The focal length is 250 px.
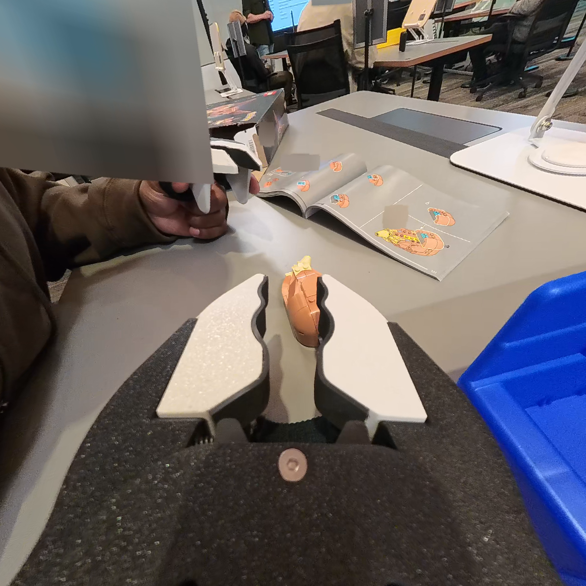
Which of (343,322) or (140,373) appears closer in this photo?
(140,373)

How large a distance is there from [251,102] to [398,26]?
11.592 feet

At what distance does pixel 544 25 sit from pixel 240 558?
4.310 meters

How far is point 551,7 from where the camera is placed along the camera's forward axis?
7.504 ft

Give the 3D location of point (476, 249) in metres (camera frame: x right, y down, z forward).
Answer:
(0.175, -0.041, 0.234)

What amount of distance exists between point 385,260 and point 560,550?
0.202 m

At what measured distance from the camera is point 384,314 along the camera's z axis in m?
0.205

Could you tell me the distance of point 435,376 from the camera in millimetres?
74

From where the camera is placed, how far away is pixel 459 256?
0.755ft

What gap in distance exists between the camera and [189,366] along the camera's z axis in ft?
0.245

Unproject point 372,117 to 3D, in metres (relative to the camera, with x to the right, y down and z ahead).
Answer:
(0.182, -0.400, 0.561)

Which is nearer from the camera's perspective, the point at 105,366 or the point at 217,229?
the point at 105,366

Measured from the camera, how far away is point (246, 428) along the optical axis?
0.542 feet

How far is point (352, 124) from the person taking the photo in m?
0.559

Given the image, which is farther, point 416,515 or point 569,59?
point 569,59

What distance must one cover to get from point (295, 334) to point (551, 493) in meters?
0.148

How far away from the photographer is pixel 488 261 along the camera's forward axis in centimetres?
22.2
